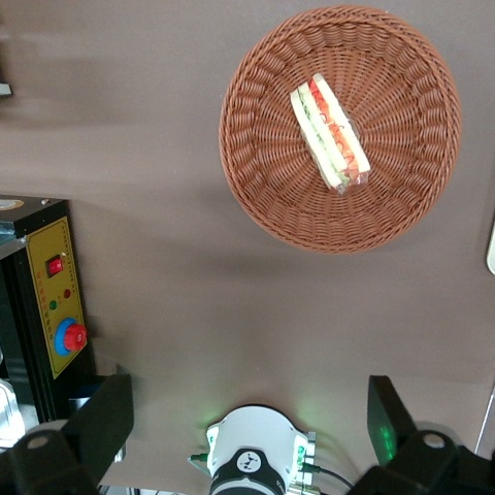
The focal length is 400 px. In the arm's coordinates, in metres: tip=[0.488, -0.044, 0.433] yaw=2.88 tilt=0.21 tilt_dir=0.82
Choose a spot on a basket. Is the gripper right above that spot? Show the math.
Basket: at (389, 77)
Going straight down, the gripper lands at: (302, 187)
Offset right in the image ≈ 0.107 m
Offset up in the image ≈ 0.139 m
Image right, in the arm's axes = (cos(yaw), sin(yaw)) = (cos(2.88), sin(2.88)) = (-0.966, 0.259)
Image up, in the arm's axes = (-sin(yaw), cos(yaw)) = (-0.259, -0.966)
Move = offset right · image right + offset up · image up = 0.107 · (-0.966, 0.259) + 0.139 · (-0.259, -0.966) = (-0.139, -0.107) m
Target = tip + move = (0.488, -0.044) + (-0.139, -0.107) = (0.349, -0.151) m
Length of the move = √((-0.139)² + (-0.107)²) = 0.175 m
Lined up (within 0.02 m)? 0.175 ≥ 0.02, so no
